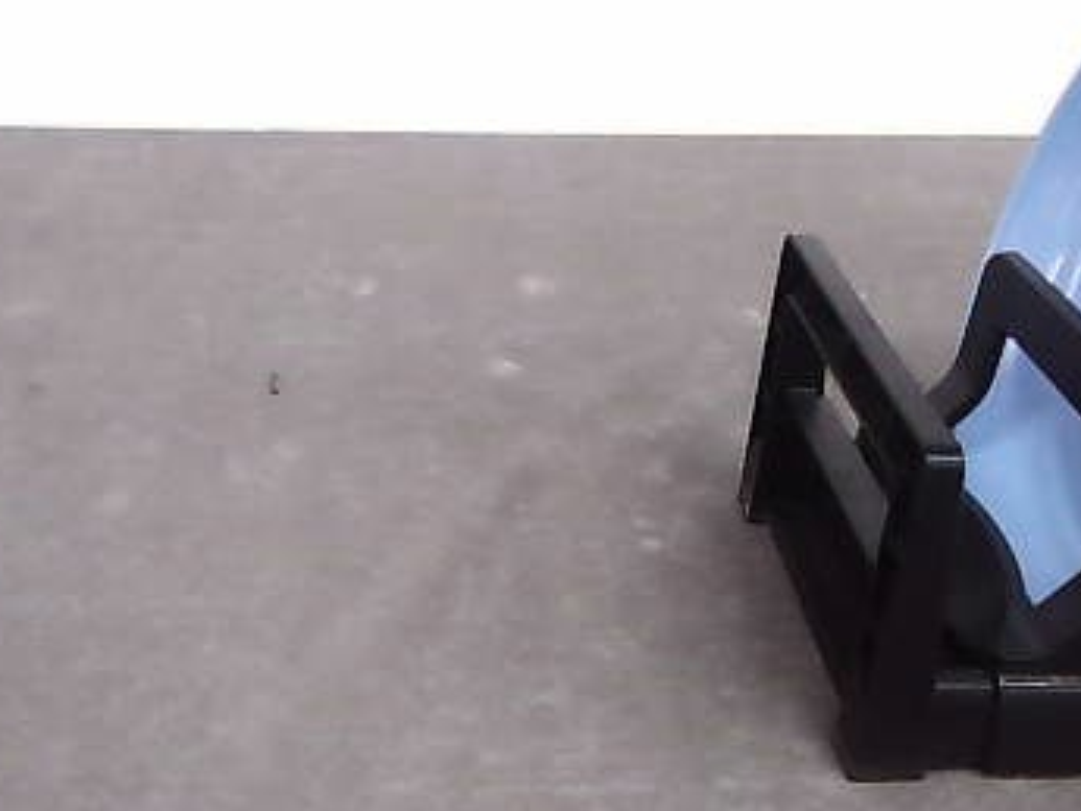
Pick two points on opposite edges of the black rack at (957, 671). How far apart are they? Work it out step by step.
Real span ≈ 10.5 cm
Edges: (1073, 305), (1073, 771)
Span in pixels = 771 - 305 = 466 px
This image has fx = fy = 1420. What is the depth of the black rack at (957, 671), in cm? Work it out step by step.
Depth = focal length × real span / span in pixels = 1420 × 10.5 / 466 = 32.0 cm
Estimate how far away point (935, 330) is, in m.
0.514
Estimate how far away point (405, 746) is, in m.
0.315
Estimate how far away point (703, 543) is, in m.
0.389
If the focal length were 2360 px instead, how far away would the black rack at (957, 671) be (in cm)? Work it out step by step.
Depth = focal length × real span / span in pixels = 2360 × 10.5 / 466 = 53.2 cm
